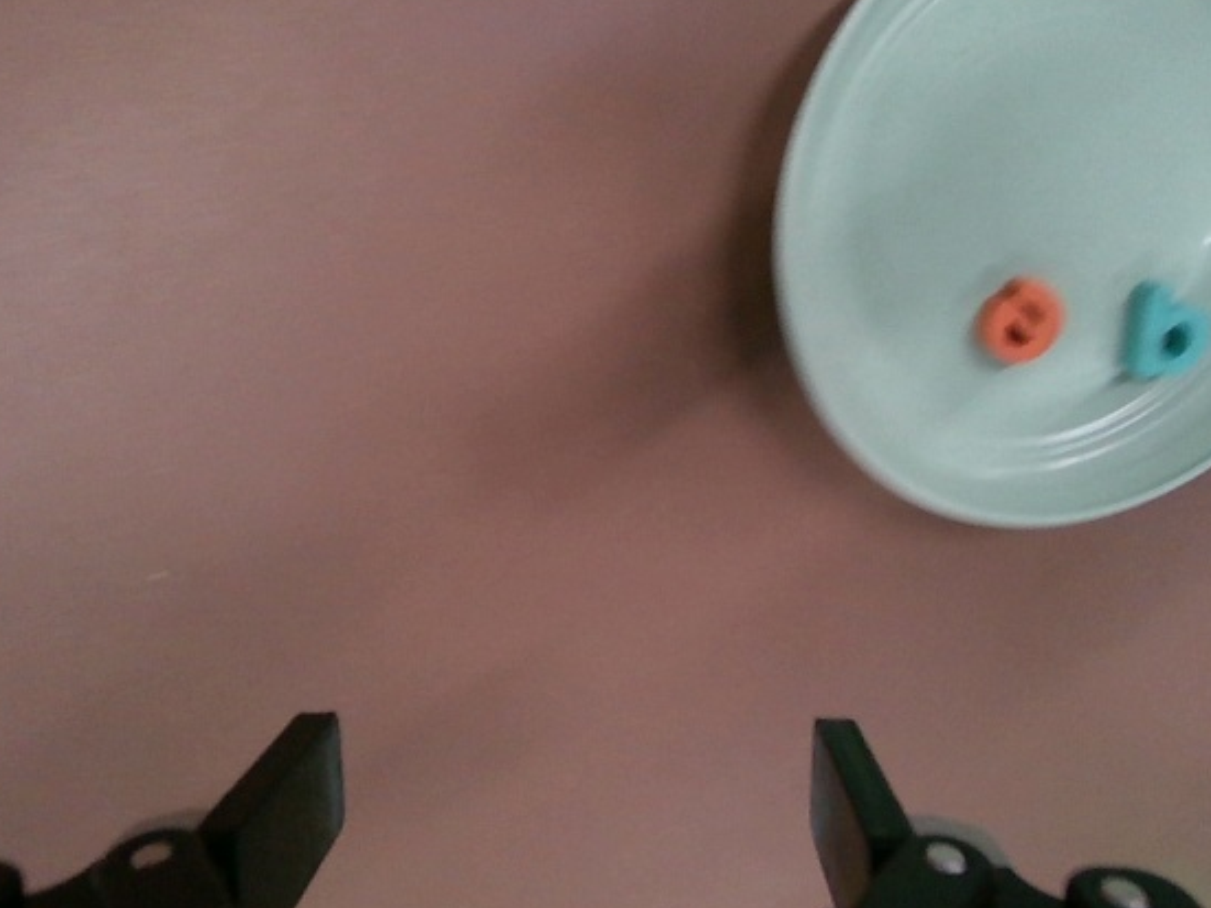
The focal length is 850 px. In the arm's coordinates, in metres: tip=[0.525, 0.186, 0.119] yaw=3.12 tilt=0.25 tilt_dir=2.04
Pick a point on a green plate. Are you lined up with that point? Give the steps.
Green plate: at (919, 100)
Spot straight below the gripper: (558, 491)
Offset right in the picture ≈ 0.109 m
Offset up in the picture ≈ 0.120 m
Picture right, in the arm's axes = (cos(yaw), sin(yaw)) = (cos(3.12), sin(3.12)) = (-1.000, 0.022)
Picture up, in the arm's axes = (-sin(yaw), cos(yaw)) = (-0.022, -1.000)
Move = offset right × picture right + offset up × picture up = 0.109 × (-1.000, 0.022) + 0.120 × (-0.022, -1.000) = (-0.112, -0.118) m
Goal = tip + move = (0.525, 0.186) + (-0.112, -0.118) = (0.413, 0.068) m
Length of the move = √((-0.112)² + (-0.118)²) = 0.163 m
Lined up (within 0.02 m)? 0.163 ≥ 0.02, so no
